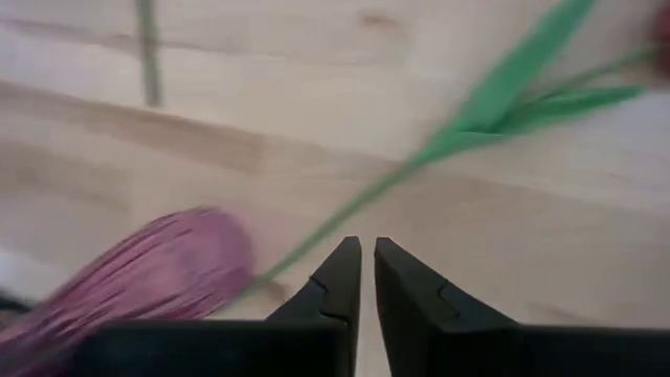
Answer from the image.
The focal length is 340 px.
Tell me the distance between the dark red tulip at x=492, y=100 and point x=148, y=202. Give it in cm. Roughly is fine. 23 centimeters
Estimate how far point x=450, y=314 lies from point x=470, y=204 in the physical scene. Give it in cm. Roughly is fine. 14 centimeters
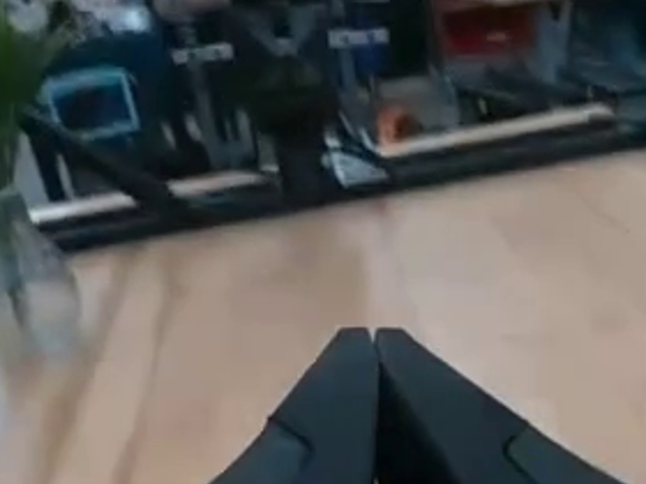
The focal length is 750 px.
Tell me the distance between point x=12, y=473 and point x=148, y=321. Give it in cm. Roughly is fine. 18 centimeters
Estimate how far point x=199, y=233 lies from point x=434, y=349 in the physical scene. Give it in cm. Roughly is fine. 34 centimeters
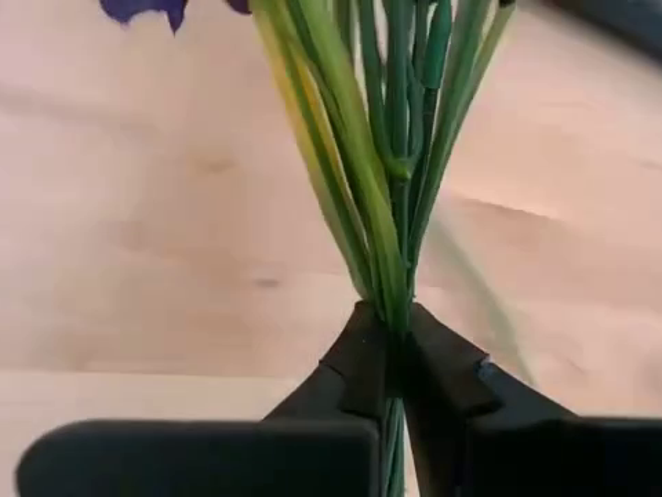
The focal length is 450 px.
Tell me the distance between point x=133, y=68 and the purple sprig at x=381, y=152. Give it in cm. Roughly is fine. 13 centimeters
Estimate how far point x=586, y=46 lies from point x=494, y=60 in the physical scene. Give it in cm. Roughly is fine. 8 centimeters
